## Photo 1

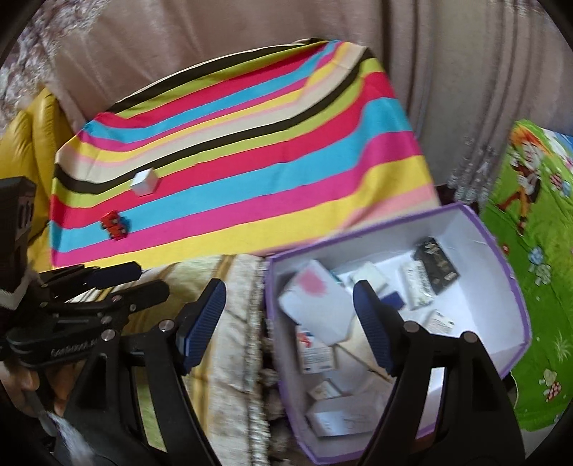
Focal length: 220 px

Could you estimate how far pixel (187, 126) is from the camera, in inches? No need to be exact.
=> 21 inches
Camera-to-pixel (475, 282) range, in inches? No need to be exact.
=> 10 inches
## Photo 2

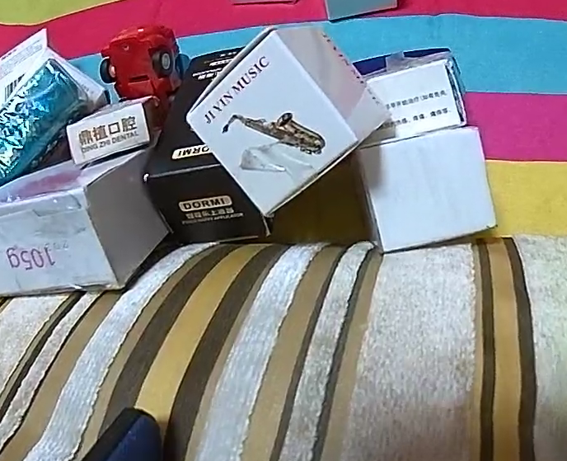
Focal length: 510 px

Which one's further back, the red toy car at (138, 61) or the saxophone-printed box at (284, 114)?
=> the red toy car
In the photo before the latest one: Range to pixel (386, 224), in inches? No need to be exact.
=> 10 inches
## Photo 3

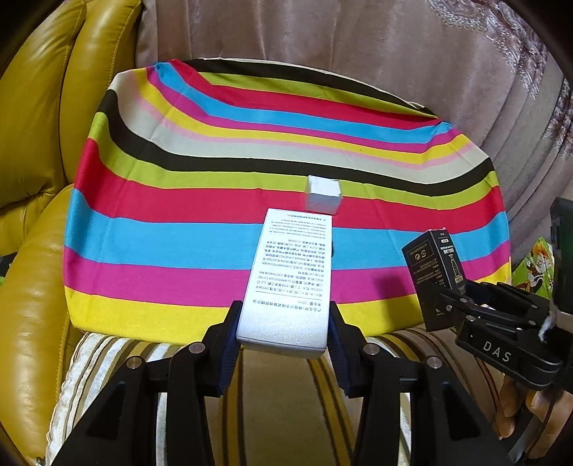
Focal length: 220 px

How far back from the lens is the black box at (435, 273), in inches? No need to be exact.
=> 6 inches
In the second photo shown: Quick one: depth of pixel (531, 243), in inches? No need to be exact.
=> 6 inches
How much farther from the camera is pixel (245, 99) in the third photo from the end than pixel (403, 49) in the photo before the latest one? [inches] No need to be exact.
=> 12 inches
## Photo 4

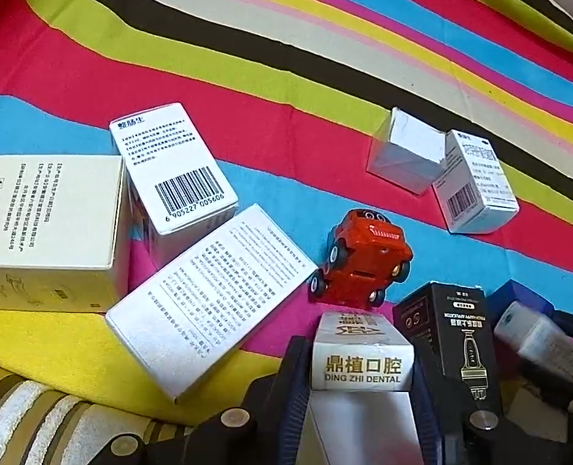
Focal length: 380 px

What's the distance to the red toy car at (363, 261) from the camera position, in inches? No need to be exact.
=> 7 inches
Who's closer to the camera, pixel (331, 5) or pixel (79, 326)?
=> pixel (79, 326)
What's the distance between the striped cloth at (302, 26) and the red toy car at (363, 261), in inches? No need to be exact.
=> 11 inches
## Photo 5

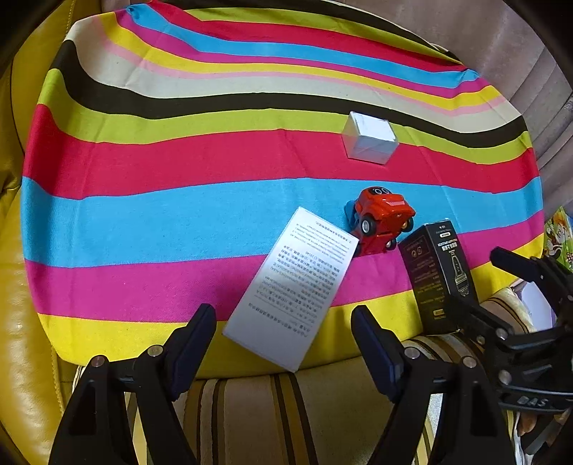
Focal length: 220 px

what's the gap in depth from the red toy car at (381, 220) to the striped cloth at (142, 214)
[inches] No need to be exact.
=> 1 inch
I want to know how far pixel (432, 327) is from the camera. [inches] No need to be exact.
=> 5 inches
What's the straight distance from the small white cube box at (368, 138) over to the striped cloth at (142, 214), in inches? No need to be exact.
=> 8 inches
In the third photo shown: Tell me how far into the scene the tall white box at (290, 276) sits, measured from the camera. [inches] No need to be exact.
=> 4 inches
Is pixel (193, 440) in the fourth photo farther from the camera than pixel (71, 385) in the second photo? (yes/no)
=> no
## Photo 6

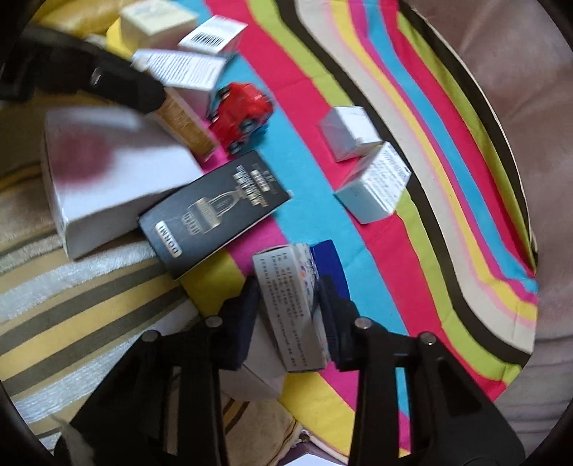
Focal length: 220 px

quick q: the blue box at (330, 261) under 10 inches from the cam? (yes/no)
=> yes
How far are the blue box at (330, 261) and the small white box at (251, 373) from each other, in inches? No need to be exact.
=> 3 inches
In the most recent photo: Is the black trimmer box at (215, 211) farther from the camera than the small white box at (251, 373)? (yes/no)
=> yes
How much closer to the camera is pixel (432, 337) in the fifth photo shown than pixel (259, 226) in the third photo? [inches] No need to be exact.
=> 5 inches
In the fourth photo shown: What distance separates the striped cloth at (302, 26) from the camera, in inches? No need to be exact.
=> 13 inches
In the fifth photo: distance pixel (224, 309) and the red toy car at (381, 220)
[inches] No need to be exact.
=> 4 inches
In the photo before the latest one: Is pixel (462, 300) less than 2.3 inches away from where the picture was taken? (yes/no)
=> no
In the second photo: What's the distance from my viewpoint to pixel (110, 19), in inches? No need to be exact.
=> 14 inches
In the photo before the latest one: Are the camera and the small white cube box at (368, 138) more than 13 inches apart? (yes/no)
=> no
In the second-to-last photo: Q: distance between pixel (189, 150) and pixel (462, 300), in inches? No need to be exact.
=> 10 inches
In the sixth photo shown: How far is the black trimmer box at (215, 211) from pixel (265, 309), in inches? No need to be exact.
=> 2 inches
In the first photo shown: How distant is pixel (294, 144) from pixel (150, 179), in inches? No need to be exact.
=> 11 inches
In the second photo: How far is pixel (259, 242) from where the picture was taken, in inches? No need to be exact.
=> 8 inches
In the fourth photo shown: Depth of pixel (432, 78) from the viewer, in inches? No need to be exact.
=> 14 inches
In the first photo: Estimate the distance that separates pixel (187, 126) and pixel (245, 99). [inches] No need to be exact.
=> 7 inches
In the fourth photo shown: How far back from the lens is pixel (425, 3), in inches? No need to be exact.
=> 18 inches
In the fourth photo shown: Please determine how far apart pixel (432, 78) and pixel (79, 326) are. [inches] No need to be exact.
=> 15 inches
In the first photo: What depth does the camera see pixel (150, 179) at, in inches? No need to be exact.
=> 14 inches
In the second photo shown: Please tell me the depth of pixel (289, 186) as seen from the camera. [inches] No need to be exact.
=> 6 inches
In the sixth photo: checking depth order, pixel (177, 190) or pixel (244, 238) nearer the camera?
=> pixel (177, 190)
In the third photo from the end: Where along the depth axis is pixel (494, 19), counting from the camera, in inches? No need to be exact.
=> 18 inches
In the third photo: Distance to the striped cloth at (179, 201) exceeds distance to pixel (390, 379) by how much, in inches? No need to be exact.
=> 8 inches
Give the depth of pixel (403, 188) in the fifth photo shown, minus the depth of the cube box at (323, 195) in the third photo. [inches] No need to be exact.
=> -3 inches
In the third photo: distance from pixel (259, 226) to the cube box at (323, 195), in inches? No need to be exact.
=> 4 inches
